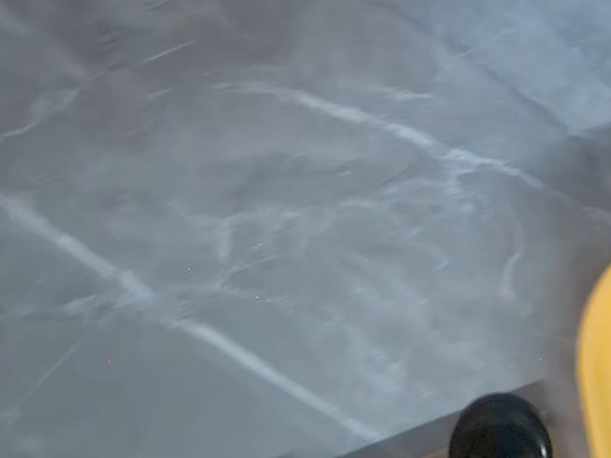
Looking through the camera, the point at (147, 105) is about 37.1 centimeters away.
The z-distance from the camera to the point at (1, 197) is 38.7 centimeters.
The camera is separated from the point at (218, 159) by 35.5 centimeters.
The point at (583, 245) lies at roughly 29.1 centimeters from the camera.
